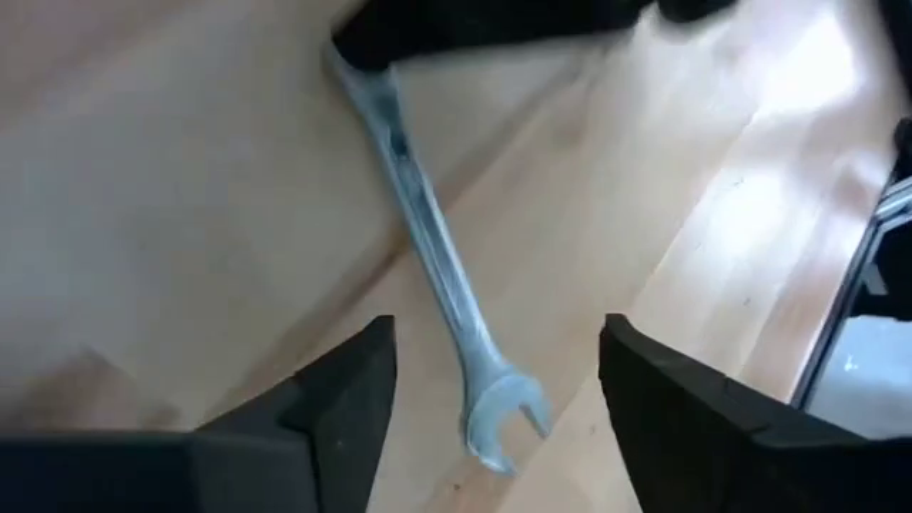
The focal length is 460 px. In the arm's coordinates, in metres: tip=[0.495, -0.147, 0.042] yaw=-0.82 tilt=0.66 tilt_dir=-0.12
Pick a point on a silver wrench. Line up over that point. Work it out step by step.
Silver wrench: pixel (435, 257)
Where the gripper would land: (419, 327)
Gap right in the image ≈ 0.006 m
Gap up in the image ≈ 0.022 m
Image right, in the arm's axes = (cos(yaw), sin(yaw)) = (cos(-0.82), sin(-0.82)) = (0.682, -0.731)
Image up, in the arm's axes = (-sin(yaw), cos(yaw)) = (0.731, 0.682)
Move = gap right × image right + gap up × image up = 0.006 × (0.682, -0.731) + 0.022 × (0.731, 0.682) = (0.020, 0.011) m
Target = tip + move = (0.495, -0.147) + (0.020, 0.011) = (0.515, -0.136) m
Distance to move = √(0.020² + 0.011²) = 0.023 m
Lined up to begin with (within 0.02 m)? 0.023 ≥ 0.02, so no
